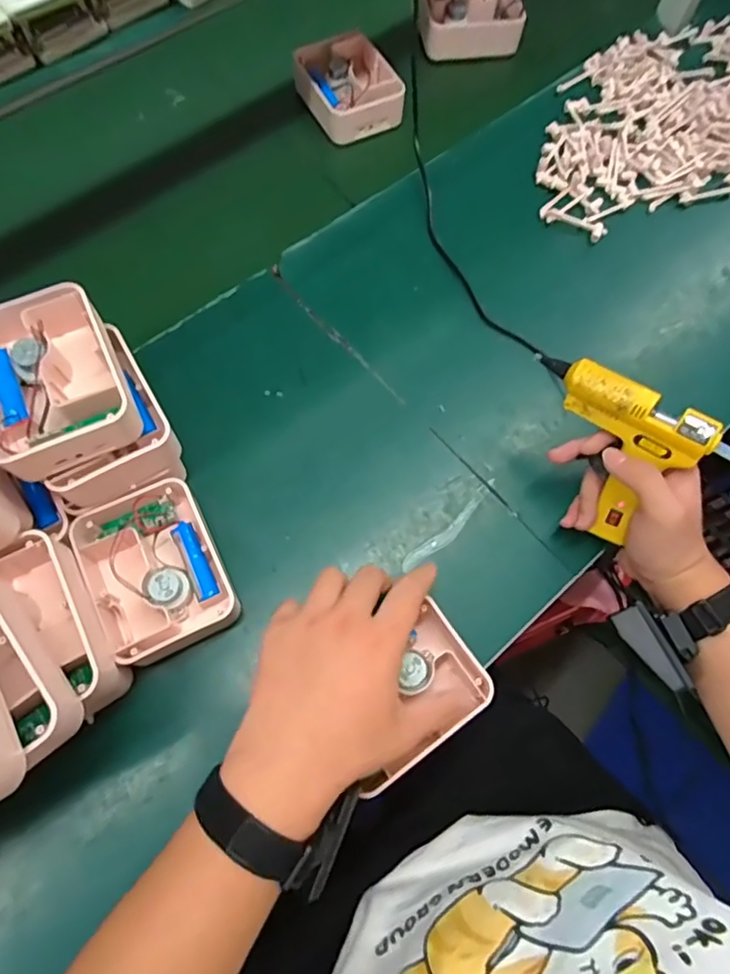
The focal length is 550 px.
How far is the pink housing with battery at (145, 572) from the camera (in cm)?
44.6
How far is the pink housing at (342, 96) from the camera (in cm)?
67.4
